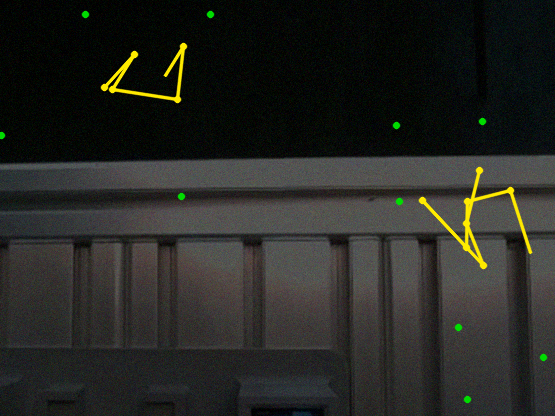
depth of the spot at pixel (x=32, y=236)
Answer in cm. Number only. 28.1
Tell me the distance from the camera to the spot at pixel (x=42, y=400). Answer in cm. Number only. 25.6
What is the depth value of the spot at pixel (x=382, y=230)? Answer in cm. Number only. 28.9
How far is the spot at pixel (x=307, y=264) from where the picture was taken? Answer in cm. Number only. 28.6
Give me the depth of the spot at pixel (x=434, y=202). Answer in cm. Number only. 29.2
